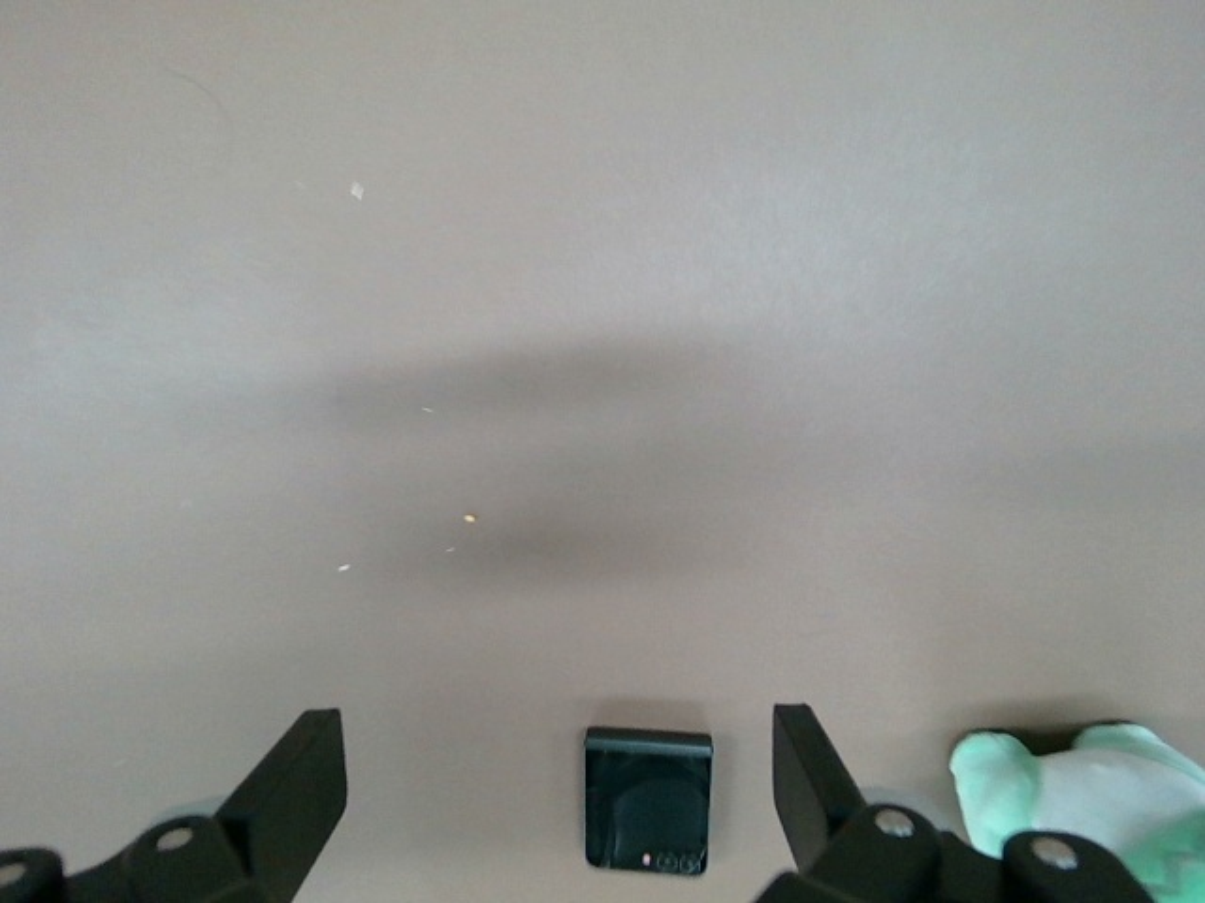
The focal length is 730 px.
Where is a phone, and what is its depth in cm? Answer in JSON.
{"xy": [650, 802], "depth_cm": 41.0}
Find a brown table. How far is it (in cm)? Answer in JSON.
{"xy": [603, 285], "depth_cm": 36.6}
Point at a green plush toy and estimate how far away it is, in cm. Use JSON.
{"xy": [1076, 789], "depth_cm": 32.7}
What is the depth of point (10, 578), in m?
0.435
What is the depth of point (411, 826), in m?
0.441
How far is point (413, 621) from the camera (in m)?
0.413
